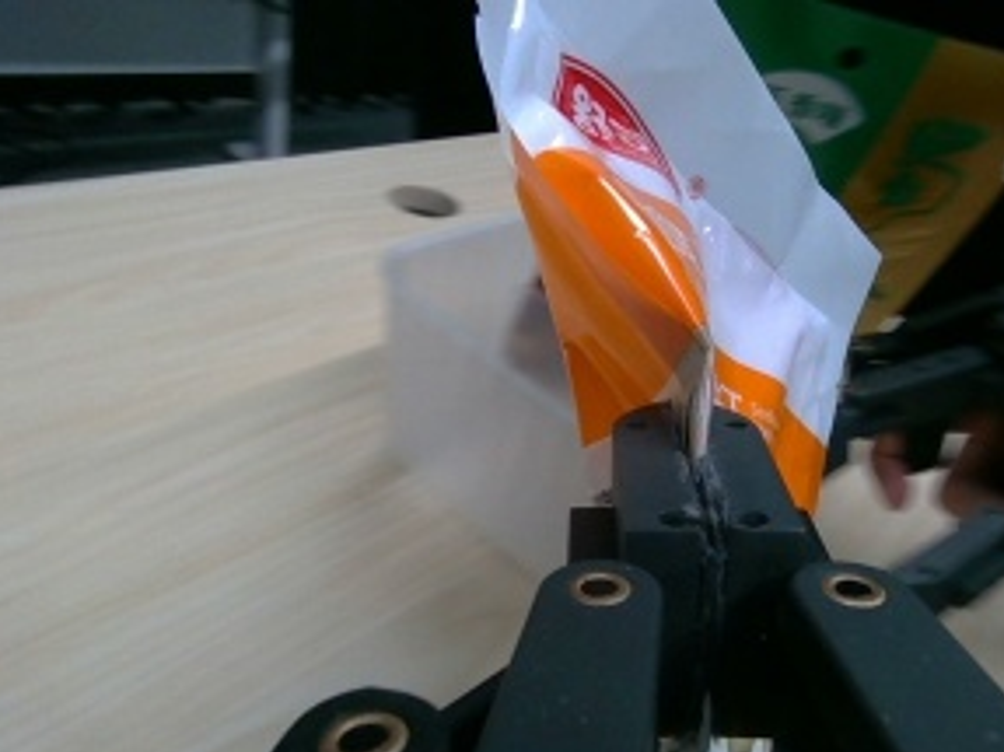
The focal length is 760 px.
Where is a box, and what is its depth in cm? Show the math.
Location: (481, 431)
Edges: (441, 234), (507, 553)
Size in pixels = √((507 − 441)² + (553 − 234)²) = 326 px
Actual size ≈ 13.0 cm
Depth = focal length × actual size / size in pixels = 760 × 13.0 / 326 = 30.3 cm
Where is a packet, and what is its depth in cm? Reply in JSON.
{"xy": [676, 306], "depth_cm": 11.5}
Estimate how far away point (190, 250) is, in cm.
40.6
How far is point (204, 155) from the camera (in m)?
1.880
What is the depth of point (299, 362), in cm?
36.2
